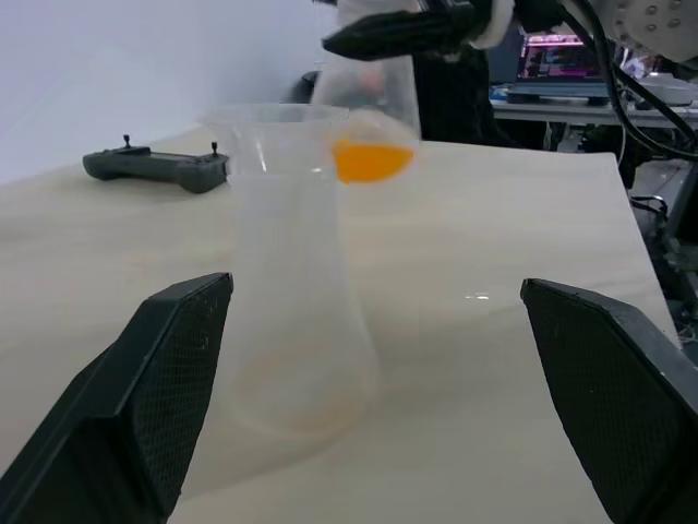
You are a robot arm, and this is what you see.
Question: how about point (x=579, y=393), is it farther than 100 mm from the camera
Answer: Nope

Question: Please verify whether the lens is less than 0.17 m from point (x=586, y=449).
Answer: Yep

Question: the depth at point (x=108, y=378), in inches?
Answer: 2.3 in

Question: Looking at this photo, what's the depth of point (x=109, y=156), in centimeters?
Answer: 56.9 cm

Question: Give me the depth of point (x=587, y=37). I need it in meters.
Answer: 0.262 m

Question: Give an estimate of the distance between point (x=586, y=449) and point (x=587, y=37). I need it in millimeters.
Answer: 275 mm

